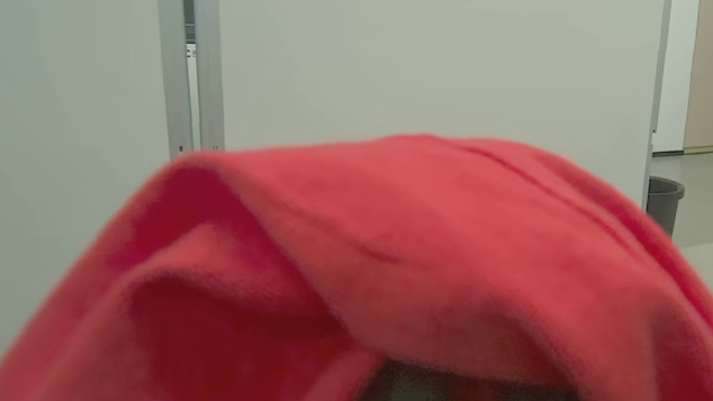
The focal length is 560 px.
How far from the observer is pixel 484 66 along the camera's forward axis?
1.041 metres

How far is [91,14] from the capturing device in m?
0.833

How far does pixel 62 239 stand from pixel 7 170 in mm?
123

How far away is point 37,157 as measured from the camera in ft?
2.819

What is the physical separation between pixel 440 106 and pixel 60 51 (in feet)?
1.991

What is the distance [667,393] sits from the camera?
0.067 metres

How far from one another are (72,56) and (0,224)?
25.9cm

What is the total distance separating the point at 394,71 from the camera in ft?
3.247

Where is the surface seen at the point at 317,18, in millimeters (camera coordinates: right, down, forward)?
(-64, -305, 928)

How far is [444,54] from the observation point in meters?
1.010

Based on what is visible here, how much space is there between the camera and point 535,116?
1.105 meters

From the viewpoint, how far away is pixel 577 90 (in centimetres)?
112.4

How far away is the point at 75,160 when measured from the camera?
0.875 metres

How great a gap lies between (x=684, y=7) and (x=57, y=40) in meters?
3.583

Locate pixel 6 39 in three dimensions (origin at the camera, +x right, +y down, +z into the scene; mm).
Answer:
(-470, -219, 810)

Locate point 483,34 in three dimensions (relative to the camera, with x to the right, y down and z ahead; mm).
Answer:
(244, -322, 1025)
